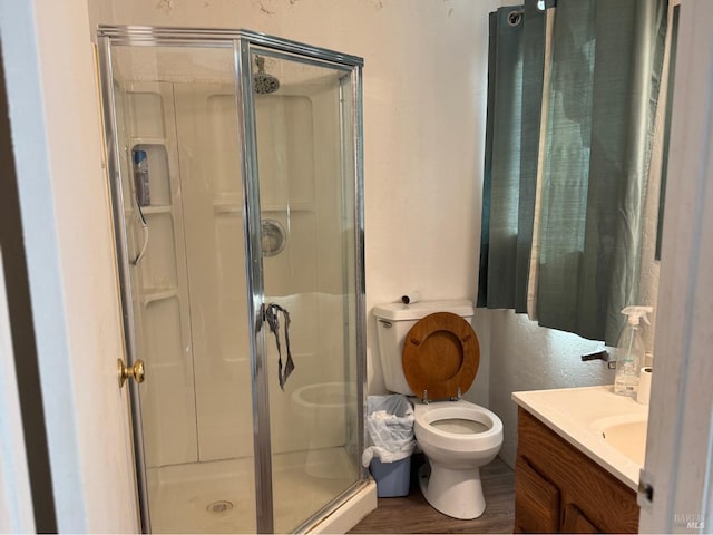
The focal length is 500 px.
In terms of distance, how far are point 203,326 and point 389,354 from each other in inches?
36.1

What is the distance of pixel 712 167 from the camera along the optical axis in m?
0.57

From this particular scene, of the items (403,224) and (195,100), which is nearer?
(195,100)

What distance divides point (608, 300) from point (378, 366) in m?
1.25

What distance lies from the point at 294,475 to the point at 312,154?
1441 millimetres

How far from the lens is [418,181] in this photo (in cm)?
263

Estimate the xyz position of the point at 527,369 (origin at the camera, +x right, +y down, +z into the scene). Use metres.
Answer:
(0.85, 0.51, 2.51)

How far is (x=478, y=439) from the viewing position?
212 centimetres

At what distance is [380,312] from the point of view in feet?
8.38

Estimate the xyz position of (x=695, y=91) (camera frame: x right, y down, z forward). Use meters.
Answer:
(0.39, -0.20, 0.59)

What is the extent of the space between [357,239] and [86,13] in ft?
5.06

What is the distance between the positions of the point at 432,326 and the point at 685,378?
1.86 meters

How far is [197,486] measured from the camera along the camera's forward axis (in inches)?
89.4

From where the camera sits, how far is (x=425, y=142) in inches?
103

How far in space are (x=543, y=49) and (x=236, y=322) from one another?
1817mm

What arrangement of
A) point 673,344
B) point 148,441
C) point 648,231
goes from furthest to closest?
point 148,441
point 648,231
point 673,344

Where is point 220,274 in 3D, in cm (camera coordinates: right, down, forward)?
(-63, 3, 233)

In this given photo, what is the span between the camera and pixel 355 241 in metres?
2.29

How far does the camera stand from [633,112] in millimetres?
1686

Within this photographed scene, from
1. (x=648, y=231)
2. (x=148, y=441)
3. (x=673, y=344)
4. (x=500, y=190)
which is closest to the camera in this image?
(x=673, y=344)

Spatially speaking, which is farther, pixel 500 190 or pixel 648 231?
pixel 500 190

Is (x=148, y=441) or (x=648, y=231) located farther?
(x=148, y=441)

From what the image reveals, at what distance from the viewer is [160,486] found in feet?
7.00
